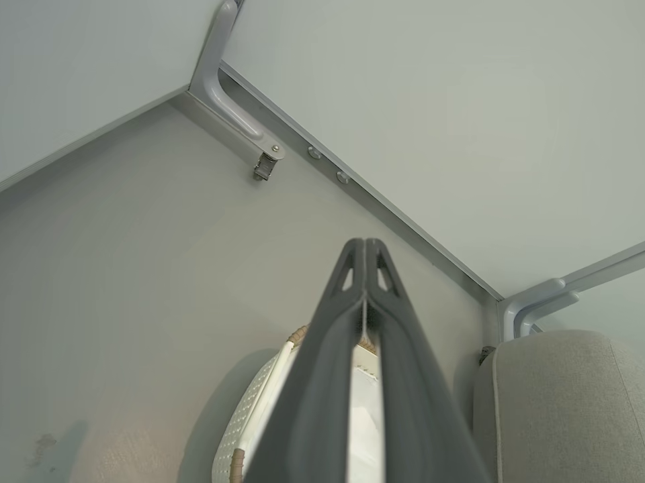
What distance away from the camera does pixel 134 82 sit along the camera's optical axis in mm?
446

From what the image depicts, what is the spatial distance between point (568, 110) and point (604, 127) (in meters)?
0.07

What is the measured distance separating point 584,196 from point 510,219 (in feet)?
0.48

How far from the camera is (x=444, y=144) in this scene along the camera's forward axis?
2.084 ft

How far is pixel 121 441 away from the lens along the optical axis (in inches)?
15.26

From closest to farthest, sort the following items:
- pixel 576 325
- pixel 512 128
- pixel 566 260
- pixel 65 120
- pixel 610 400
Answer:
pixel 65 120 < pixel 610 400 < pixel 512 128 < pixel 566 260 < pixel 576 325

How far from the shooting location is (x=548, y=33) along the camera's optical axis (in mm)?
454

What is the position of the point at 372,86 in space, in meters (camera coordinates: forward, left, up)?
(0.608, -0.096, 0.298)

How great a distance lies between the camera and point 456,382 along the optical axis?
28.22 inches

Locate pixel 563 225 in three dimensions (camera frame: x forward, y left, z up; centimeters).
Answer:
(66.3, -52.6, 3.4)

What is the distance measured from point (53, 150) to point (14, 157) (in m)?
0.05

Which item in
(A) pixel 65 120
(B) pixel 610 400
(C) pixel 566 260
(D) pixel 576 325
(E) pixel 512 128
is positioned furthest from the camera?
(D) pixel 576 325

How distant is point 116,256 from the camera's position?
0.48m

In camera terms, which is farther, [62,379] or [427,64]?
[427,64]

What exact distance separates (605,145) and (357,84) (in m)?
0.47

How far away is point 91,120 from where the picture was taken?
428 millimetres

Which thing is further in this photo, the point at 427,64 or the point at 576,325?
the point at 576,325

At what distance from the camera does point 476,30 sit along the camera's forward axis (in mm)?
489

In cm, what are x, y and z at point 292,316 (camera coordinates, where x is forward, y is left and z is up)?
(57.7, 4.9, -12.9)

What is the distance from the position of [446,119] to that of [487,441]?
0.60m

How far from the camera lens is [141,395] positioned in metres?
0.42

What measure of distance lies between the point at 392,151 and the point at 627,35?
42.0cm

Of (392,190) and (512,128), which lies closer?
(512,128)
